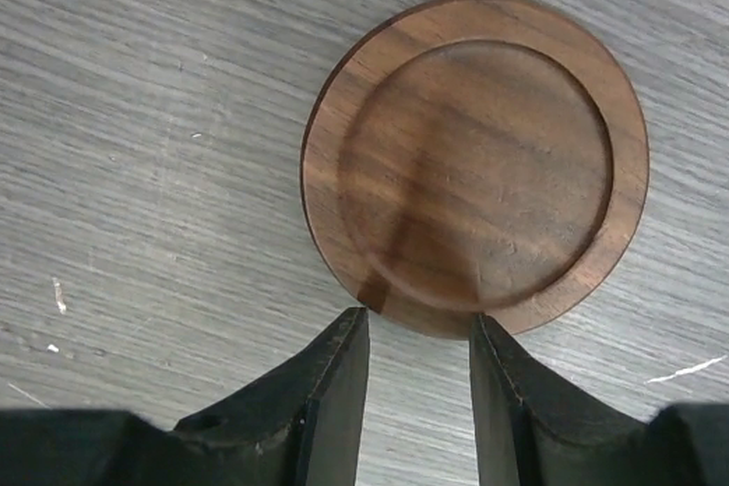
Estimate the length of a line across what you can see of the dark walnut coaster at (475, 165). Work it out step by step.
Real size ~ 8.8 cm
Edges: (302, 166), (647, 166)
Size in the image = 647 - 302 = 345 px
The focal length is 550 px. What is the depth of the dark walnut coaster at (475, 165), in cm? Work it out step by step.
Depth = focal length * real size / size in the image = 550 * 8.8 / 345 = 14.0 cm
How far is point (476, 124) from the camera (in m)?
0.137
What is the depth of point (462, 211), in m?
0.144
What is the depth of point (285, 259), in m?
0.152
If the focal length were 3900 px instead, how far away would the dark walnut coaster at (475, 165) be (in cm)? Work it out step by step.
Depth = focal length * real size / size in the image = 3900 * 8.8 / 345 = 99.5 cm
